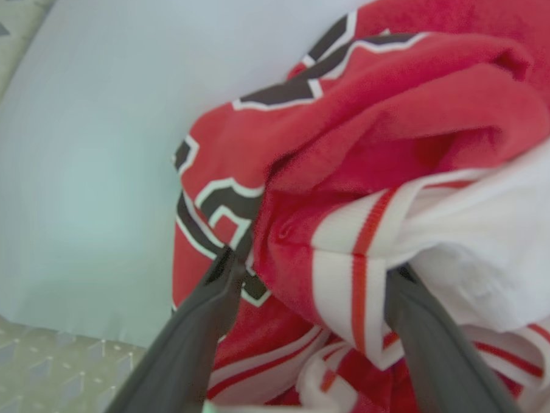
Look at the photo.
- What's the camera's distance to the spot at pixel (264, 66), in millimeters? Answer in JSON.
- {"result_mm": 119}
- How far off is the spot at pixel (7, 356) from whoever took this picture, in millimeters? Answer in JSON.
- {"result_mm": 106}
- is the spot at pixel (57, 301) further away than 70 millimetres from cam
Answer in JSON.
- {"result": true}
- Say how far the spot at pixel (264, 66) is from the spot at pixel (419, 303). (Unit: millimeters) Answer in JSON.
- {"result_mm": 102}
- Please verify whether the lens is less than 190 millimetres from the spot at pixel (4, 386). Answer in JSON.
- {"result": true}
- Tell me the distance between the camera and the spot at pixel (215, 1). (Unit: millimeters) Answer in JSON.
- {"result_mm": 110}
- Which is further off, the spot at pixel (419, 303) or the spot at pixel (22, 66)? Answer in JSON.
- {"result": "spot at pixel (22, 66)"}
